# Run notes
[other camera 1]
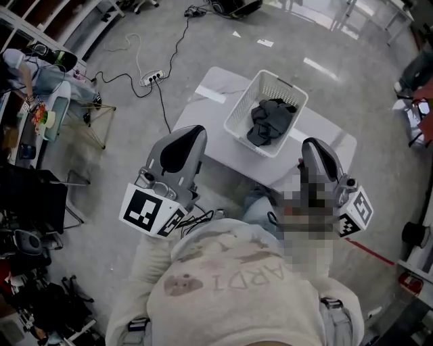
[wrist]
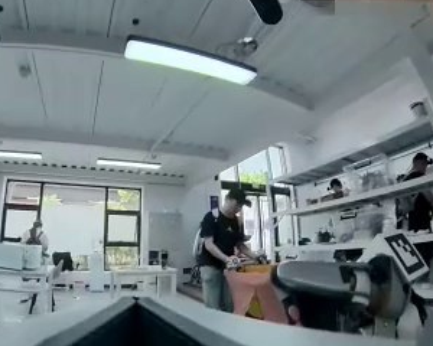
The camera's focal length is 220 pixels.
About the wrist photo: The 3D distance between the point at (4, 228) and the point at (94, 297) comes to 263 centimetres.
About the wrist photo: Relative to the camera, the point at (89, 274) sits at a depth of 394 centimetres.
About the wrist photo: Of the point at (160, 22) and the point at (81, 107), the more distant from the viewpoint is the point at (81, 107).
